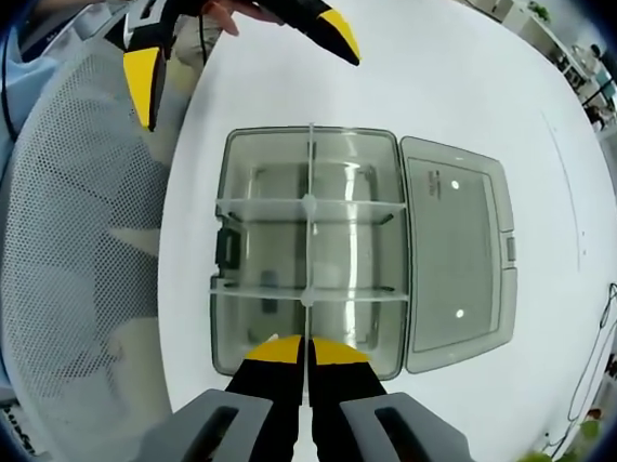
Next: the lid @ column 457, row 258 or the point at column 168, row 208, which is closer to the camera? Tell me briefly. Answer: That's the lid @ column 457, row 258.
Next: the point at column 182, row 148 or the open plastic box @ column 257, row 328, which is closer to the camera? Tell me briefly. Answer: That's the open plastic box @ column 257, row 328.
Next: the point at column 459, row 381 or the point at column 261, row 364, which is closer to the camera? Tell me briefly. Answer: That's the point at column 261, row 364.
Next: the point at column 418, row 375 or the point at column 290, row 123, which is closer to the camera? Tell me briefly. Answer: That's the point at column 418, row 375.
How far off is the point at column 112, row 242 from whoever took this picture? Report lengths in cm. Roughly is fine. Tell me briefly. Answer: I'd estimate 17 centimeters.
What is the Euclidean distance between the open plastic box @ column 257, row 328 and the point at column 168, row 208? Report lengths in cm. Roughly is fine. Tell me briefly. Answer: I'd say 13 centimeters.
